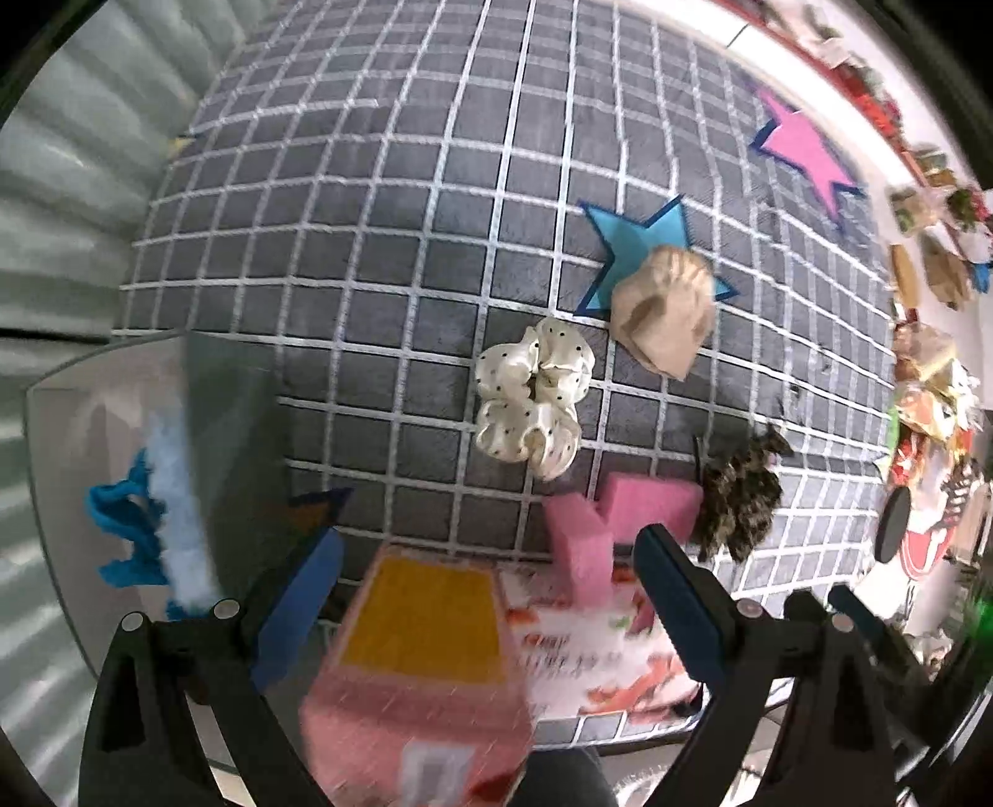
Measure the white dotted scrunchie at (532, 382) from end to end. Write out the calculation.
True size ≈ 9.3 cm
Edge pixels: (517, 462), (543, 319)
Size in pixels = √((543 - 517)² + (462 - 319)²) = 145 px
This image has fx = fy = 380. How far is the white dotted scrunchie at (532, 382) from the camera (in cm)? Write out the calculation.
Distance from the camera = focal length × true size / size in pixels = 380 × 9.3 / 145 = 24.4 cm
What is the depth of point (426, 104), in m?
0.23
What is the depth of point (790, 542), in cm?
29.3
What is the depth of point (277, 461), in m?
0.23
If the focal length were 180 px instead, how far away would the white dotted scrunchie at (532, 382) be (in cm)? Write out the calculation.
Distance from the camera = focal length × true size / size in pixels = 180 × 9.3 / 145 = 11.5 cm
